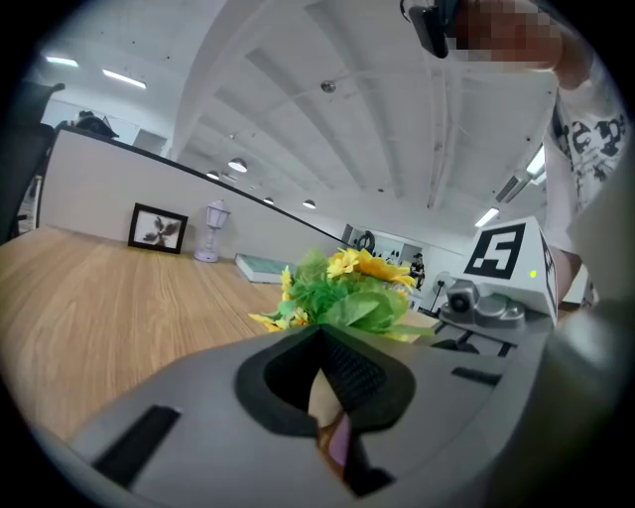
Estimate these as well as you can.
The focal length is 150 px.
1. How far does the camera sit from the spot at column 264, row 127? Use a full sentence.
The spot at column 264, row 127 lies at roughly 3.10 m from the camera.
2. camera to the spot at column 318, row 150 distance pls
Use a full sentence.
The camera sees the spot at column 318, row 150 at a depth of 3.82 m.
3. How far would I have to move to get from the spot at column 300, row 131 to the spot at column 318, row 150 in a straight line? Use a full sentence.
The Euclidean distance from the spot at column 300, row 131 to the spot at column 318, row 150 measures 0.81 m.
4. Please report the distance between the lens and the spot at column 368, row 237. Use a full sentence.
The picture puts the spot at column 368, row 237 at a depth of 1.33 m.
